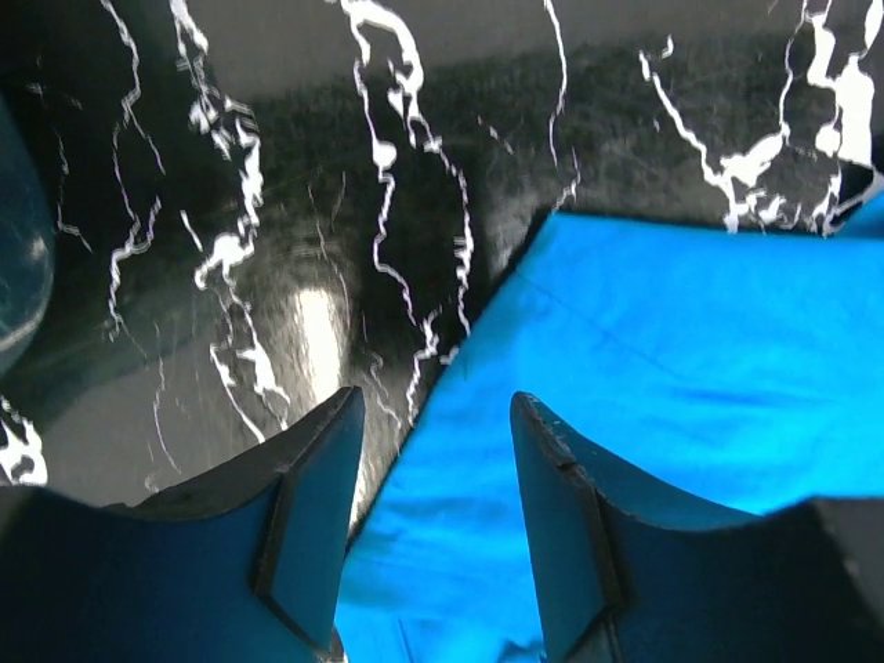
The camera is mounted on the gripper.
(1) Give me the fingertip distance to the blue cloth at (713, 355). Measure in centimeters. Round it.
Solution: 9 cm
